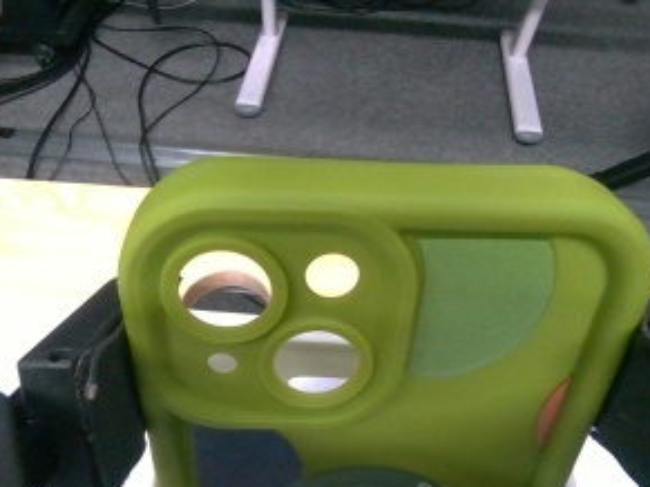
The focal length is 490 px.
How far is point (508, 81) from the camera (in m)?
1.395
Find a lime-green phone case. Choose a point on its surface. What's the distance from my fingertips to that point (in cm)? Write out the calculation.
Where the fingertips would meet: at (352, 295), depth ≈ 11.2 cm
Lime-green phone case: at (376, 407), depth ≈ 7.8 cm
Ahead = object depth - fingertip depth = 7.8 - 11.2 = -3.4 cm
Right of the fingertips ≈ 0.1 cm
Down from the fingertips ≈ 1.6 cm
Distance = √(ahead² + right² + down²) = √((-3.4)² + 0.1² + 1.6²) = 3.8 cm
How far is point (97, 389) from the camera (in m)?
0.068
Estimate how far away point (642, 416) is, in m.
0.075
